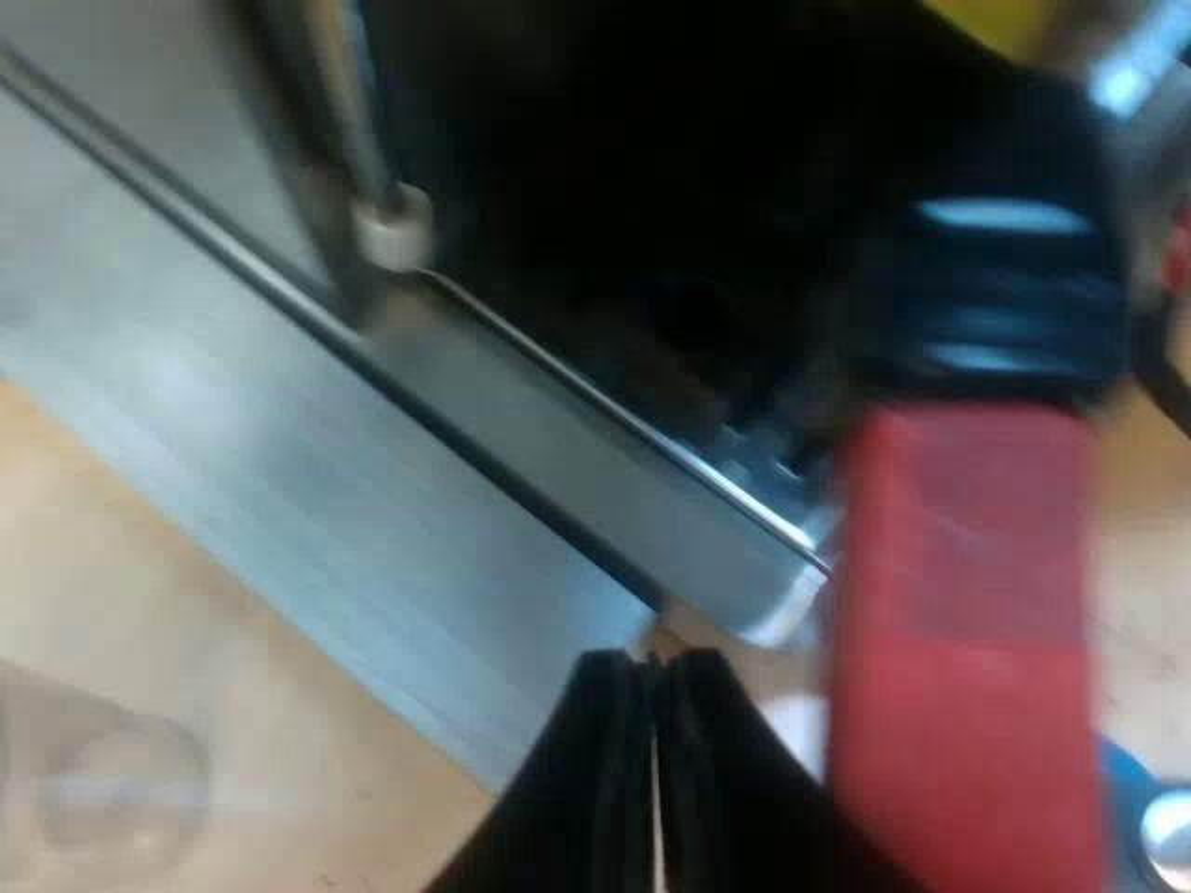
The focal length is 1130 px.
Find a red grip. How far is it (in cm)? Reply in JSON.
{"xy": [959, 616], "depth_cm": 9.2}
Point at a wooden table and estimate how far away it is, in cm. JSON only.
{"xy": [166, 616], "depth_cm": 29.2}
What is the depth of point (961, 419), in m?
0.10
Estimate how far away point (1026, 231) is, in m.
0.10
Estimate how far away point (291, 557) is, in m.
0.24
